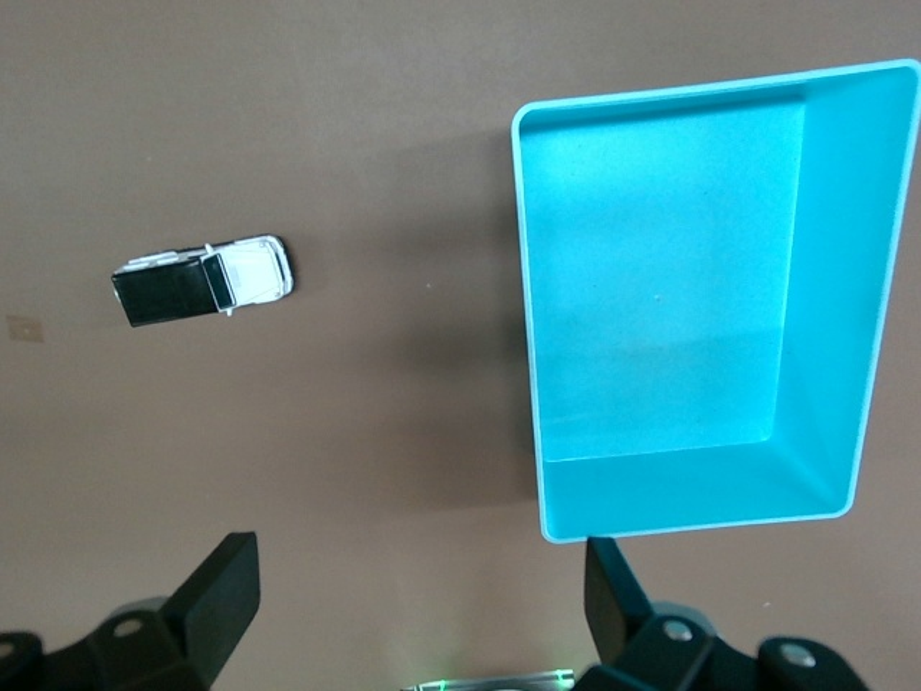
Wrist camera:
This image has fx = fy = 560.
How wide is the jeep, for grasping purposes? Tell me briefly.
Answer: 2.0 in, roughly.
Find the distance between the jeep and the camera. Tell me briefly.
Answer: The jeep sits about 16.3 in away.
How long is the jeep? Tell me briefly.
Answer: Maybe 5.1 in.
